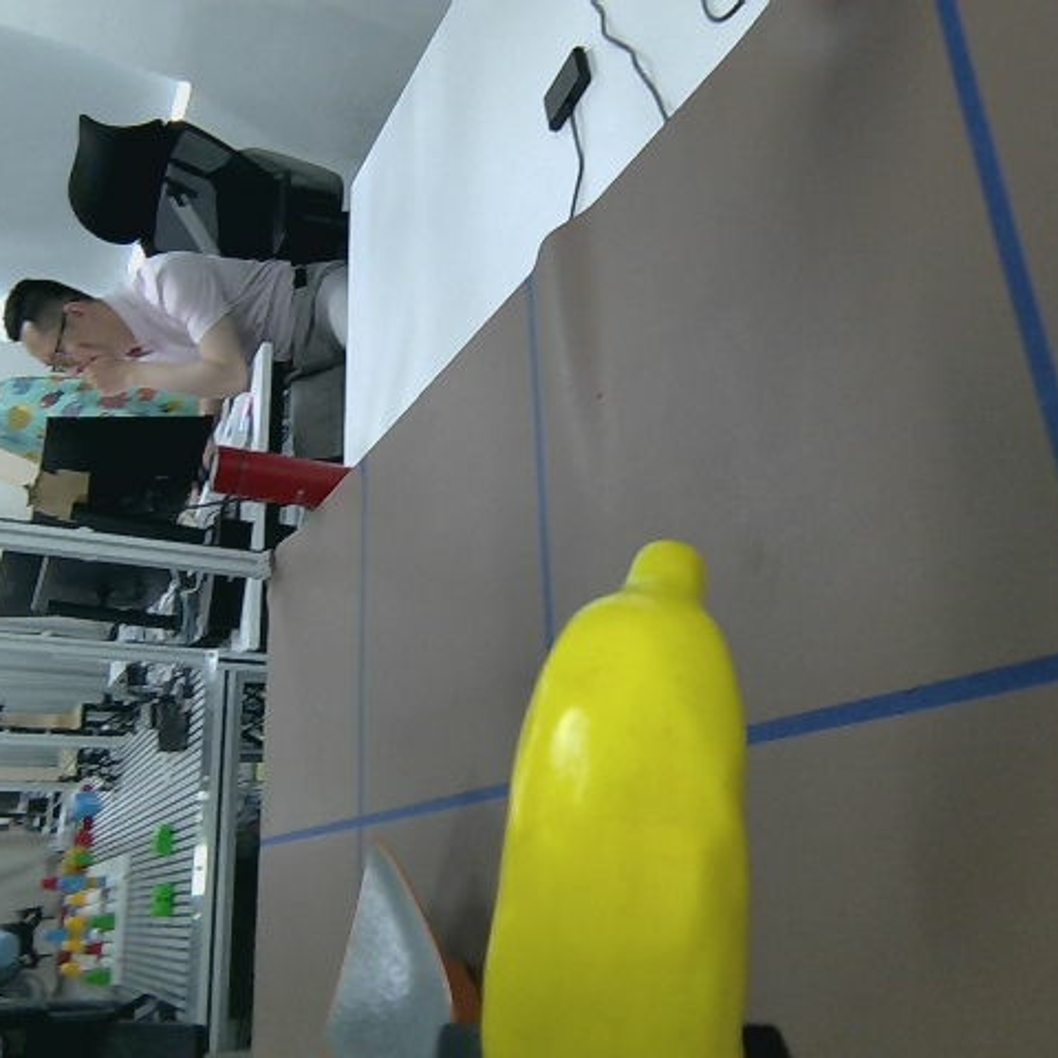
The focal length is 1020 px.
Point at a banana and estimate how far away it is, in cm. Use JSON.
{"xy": [616, 957], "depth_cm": 12.8}
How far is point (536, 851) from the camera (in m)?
0.138
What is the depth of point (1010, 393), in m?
0.409
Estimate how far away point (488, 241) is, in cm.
117.4
